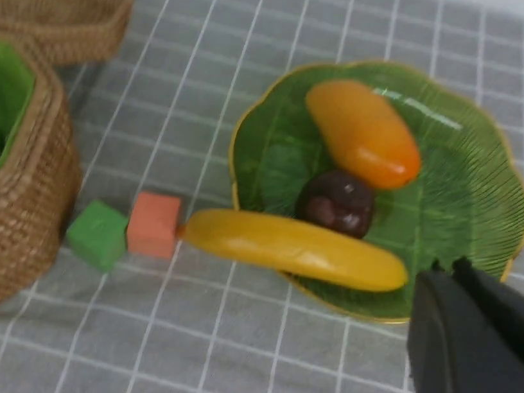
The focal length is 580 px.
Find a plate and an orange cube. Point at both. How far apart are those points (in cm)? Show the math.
Plate: at (456, 215), depth ~ 52.1 cm
Orange cube: at (154, 217), depth ~ 47.6 cm
Offset across the image ~ 26.5 cm
Depth offset = 52.1 - 47.6 = 4.5 cm
Total distance = sqrt(offset across the image**2 + depth offset**2) = sqrt(26.5**2 + 4.5**2) = 26.9 cm
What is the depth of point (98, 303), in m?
0.46
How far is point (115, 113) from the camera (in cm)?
58.7
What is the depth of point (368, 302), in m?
0.45
